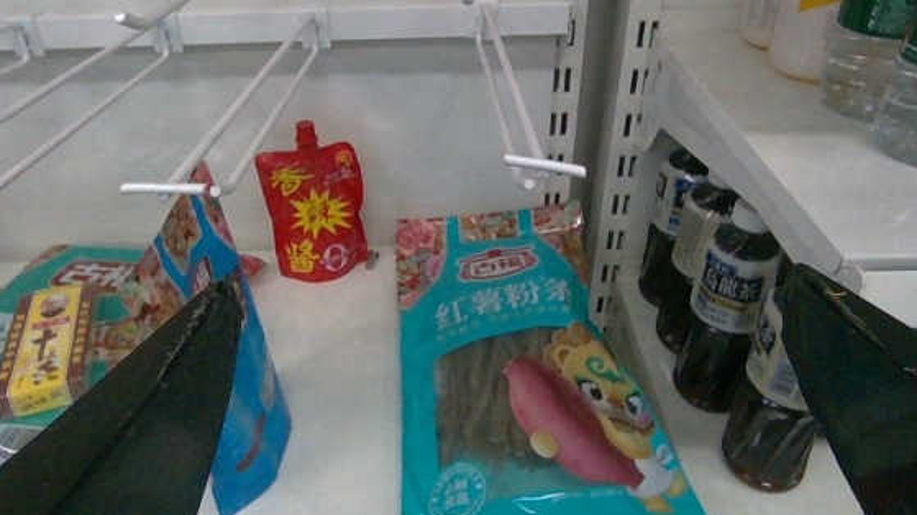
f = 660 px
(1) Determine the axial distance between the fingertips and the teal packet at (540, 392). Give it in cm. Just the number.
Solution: 25.7
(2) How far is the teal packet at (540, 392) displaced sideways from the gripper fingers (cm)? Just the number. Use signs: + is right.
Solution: 6.2
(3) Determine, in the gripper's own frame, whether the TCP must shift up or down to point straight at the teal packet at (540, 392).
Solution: down
